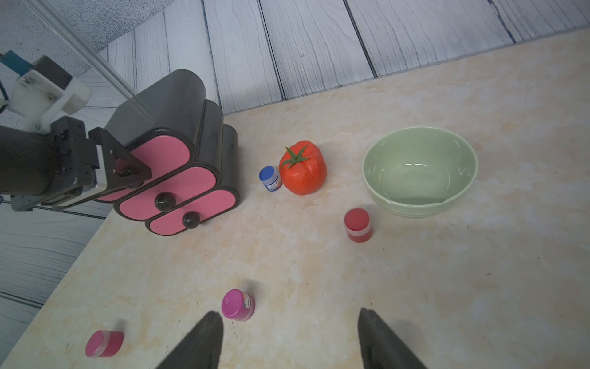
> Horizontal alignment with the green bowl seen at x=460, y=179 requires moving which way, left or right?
Right.
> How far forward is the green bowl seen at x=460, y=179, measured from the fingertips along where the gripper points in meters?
0.148 m.
